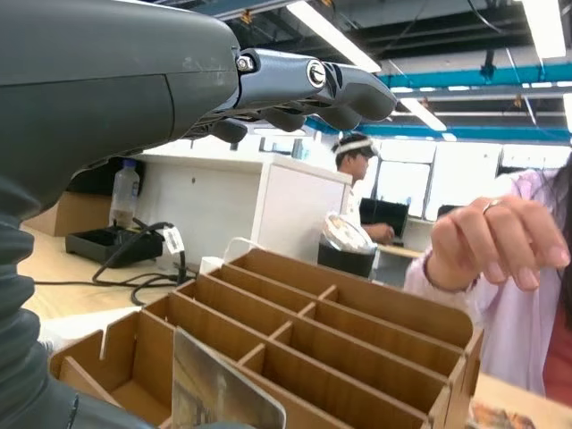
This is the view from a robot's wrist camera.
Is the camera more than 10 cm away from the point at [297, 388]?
yes
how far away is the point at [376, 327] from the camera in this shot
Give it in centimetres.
22.8 cm
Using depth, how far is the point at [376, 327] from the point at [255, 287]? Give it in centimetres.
9.7 cm
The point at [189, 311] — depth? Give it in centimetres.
26.0 cm
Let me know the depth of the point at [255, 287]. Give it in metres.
0.287 m
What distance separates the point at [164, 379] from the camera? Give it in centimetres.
24.0 cm
